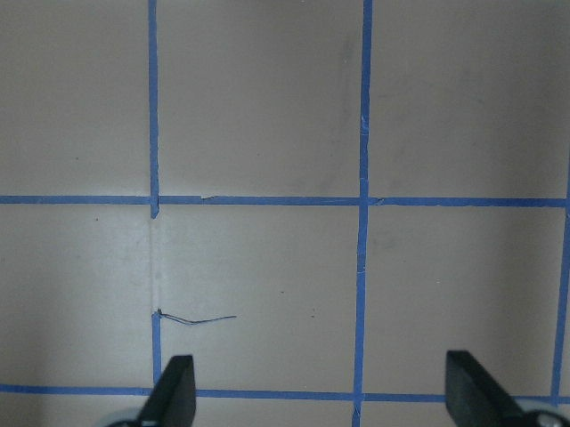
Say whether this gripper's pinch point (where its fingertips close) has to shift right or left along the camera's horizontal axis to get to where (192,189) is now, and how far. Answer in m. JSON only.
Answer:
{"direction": "left", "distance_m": 0.125}

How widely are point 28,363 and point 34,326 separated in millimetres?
49

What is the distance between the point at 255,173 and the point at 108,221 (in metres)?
0.185

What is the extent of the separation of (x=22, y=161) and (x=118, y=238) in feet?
0.475

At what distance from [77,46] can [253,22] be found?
0.673 ft

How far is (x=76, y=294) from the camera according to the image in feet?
1.644

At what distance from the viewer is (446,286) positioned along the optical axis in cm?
48.8

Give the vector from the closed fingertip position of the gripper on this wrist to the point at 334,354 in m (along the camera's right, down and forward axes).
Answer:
(0.043, 0.115, 0.340)

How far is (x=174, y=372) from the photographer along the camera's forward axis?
13.1 centimetres

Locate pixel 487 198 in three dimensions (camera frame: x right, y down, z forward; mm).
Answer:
(228, -14, 477)

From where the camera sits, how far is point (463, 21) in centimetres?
45.8

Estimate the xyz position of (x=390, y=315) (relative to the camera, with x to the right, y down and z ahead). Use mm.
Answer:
(120, 126, 493)

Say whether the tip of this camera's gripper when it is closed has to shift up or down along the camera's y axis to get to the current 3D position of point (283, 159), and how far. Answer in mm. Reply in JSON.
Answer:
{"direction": "up", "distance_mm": 119}

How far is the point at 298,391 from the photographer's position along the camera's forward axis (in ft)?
1.661

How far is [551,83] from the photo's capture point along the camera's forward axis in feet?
1.514

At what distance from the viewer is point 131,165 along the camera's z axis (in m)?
0.483

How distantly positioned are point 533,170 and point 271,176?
0.989 ft

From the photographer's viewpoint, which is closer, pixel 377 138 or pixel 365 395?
pixel 377 138

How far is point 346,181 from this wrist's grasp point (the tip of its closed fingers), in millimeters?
337

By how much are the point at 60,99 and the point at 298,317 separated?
1.248 feet

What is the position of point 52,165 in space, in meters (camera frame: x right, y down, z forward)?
(-0.282, -0.053, 0.486)

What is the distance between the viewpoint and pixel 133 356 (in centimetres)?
50.7

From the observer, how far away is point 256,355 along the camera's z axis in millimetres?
503

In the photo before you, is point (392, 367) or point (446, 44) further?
point (392, 367)
